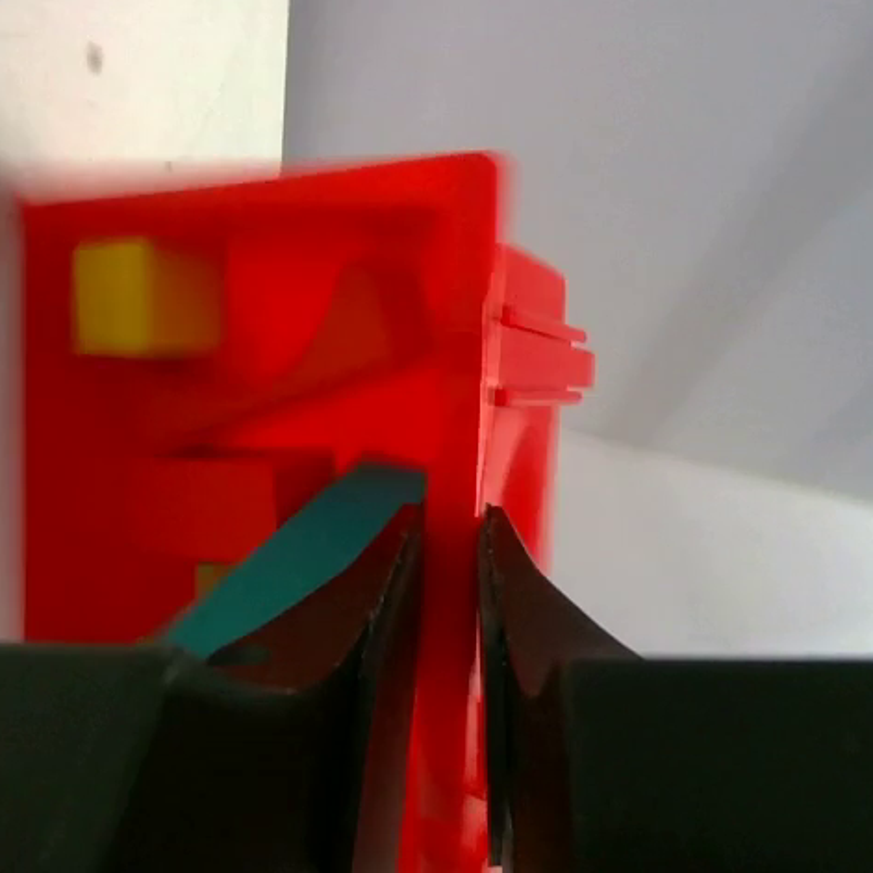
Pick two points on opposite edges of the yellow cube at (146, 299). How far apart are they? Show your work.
Actual size ~ 2.6 cm
Edges: (146, 240), (146, 356)
Size in pixels = 356 - 240 = 116 px
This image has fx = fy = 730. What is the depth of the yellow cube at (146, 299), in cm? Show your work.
Depth = focal length * actual size / size in pixels = 730 * 2.6 / 116 = 16.4 cm
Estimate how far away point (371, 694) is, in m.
0.078
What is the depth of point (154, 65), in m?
0.224
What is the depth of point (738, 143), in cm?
45.8
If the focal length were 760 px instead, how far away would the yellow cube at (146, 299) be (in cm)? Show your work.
Depth = focal length * actual size / size in pixels = 760 * 2.6 / 116 = 17.0 cm
